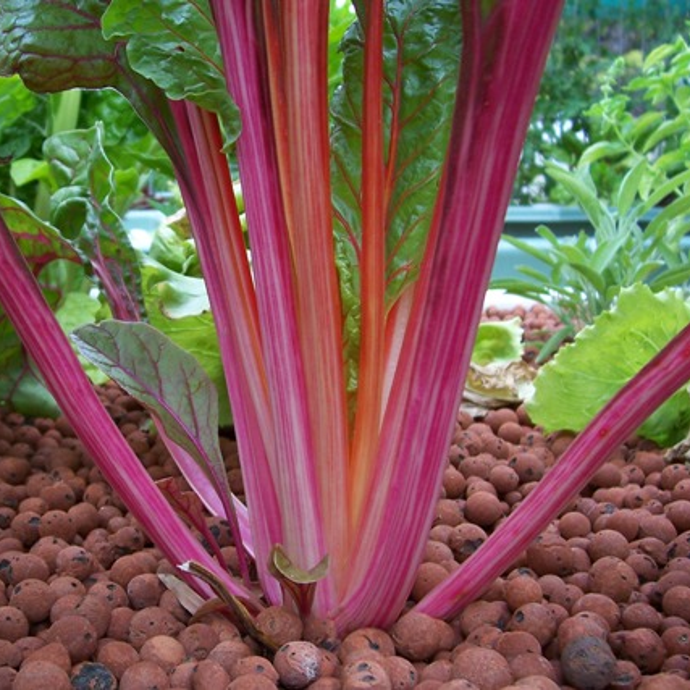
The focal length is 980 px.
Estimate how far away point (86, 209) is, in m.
0.457
